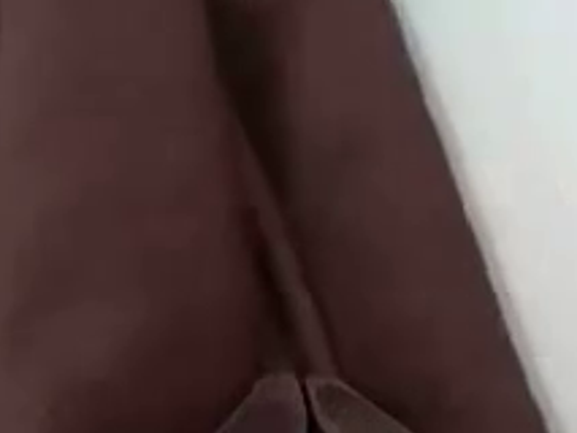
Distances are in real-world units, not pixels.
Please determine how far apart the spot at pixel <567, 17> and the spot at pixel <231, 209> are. Around 58 millimetres
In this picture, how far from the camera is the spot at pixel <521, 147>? Around 129 millimetres
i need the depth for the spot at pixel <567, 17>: Around 136 millimetres
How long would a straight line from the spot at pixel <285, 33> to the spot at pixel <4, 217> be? Around 57 millimetres
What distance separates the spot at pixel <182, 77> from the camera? Around 147 millimetres
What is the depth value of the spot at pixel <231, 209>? Around 136 millimetres
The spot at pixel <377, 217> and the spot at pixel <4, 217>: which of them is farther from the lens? The spot at pixel <4, 217>
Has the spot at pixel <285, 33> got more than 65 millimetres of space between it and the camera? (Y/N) Y
